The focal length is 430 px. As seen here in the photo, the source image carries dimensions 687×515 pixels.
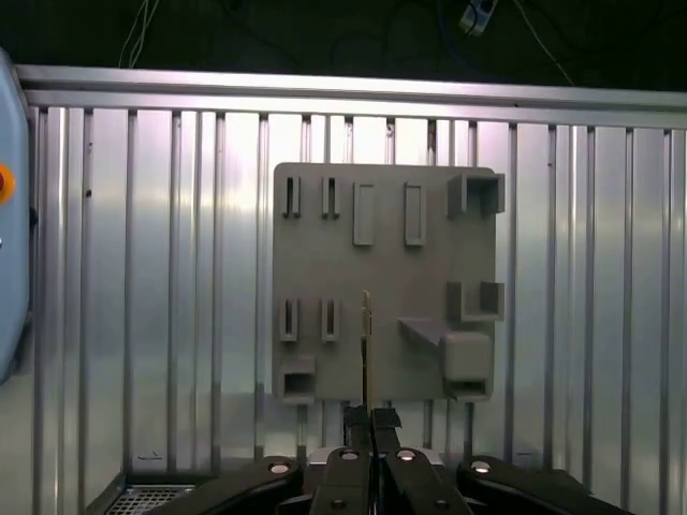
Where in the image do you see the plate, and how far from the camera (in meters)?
[386,268], 0.393 meters

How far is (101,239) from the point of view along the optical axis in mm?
385

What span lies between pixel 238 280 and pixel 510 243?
0.260 m

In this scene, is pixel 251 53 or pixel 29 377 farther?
pixel 251 53

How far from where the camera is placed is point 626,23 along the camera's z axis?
1.294 meters

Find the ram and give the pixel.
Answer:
[366,343]

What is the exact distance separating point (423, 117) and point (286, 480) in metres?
0.372

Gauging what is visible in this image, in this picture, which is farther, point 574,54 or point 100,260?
point 574,54

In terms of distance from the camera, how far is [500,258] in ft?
1.336

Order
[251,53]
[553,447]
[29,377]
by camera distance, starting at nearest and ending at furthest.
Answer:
[29,377] → [553,447] → [251,53]

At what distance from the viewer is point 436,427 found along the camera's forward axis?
40.2 centimetres

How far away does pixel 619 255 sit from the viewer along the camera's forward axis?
414 millimetres

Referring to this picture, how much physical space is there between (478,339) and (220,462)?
0.891 ft

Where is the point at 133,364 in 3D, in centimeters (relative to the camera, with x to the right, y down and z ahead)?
(-19.0, 9.2, 38.6)

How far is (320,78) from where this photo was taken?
398mm

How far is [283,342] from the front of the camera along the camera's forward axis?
38.7 centimetres

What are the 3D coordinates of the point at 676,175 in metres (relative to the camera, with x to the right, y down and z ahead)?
(0.333, -0.088, 0.418)

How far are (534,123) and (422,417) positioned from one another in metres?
0.303

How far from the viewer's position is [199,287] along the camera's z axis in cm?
39.0
